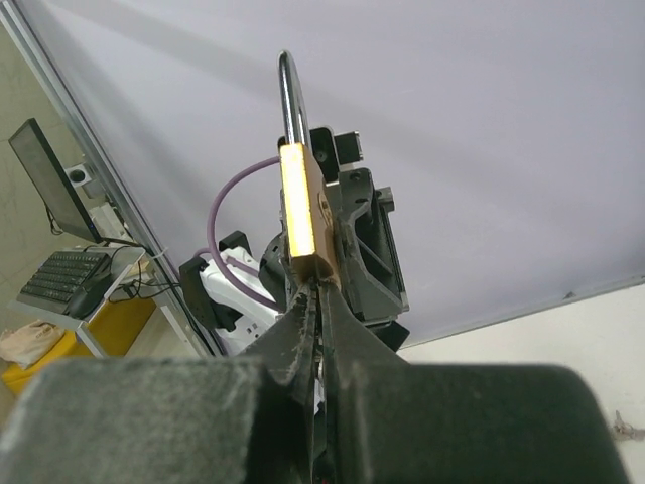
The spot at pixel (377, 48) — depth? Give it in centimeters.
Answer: roughly 67.1 centimeters
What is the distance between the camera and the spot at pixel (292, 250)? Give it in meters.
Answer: roughly 0.128 meters
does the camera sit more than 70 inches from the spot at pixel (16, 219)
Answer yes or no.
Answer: yes
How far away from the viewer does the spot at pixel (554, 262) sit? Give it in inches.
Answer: roughly 33.8 inches
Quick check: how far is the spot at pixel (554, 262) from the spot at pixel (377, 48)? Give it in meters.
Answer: roughly 0.592 meters
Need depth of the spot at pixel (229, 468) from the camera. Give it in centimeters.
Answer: roughly 2.9 centimeters
